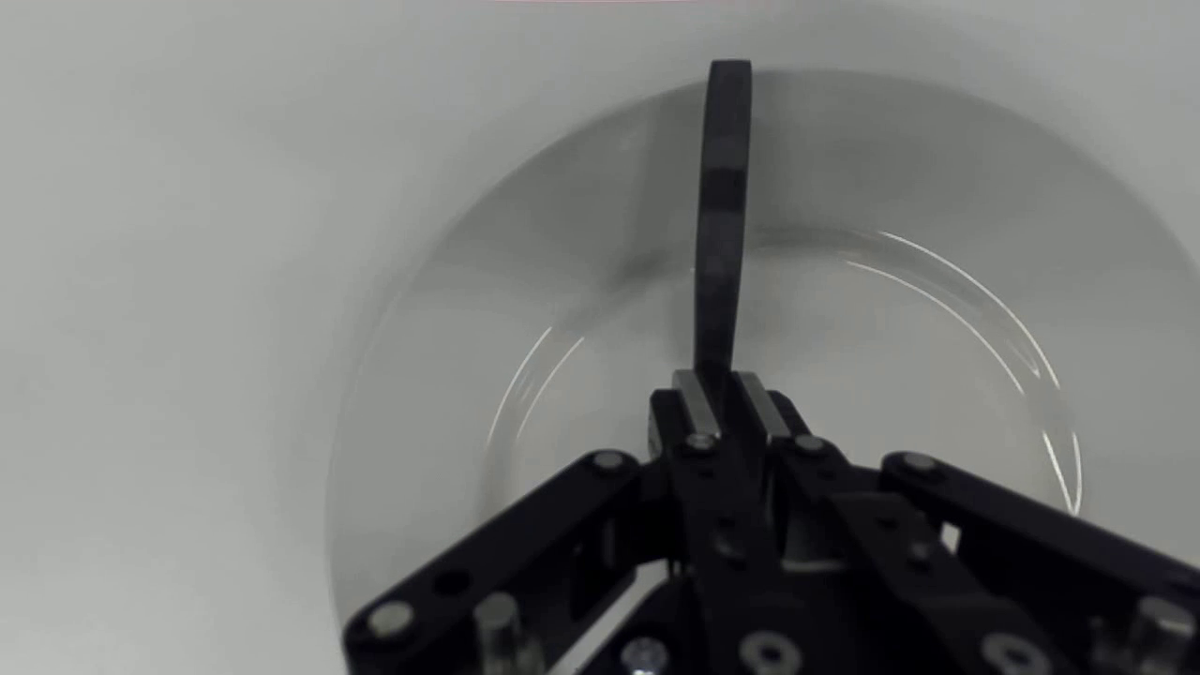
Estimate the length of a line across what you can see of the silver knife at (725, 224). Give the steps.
True size ≈ 1.2 cm
Endpoints: (696, 223), (744, 226)
Size in pixels = √((744 − 696)² + (226 − 223)²) = 48 px
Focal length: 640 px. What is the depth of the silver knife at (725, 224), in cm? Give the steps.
Distance from the camera = focal length × true size ÷ size in pixels = 640 × 1.2 ÷ 48 = 16.0 cm
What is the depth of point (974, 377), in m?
0.187
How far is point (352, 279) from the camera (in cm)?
19.4
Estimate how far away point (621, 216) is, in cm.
17.9
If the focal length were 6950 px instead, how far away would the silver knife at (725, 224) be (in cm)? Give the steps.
Distance from the camera = focal length × true size ÷ size in pixels = 6950 × 1.2 ÷ 48 = 173.8 cm
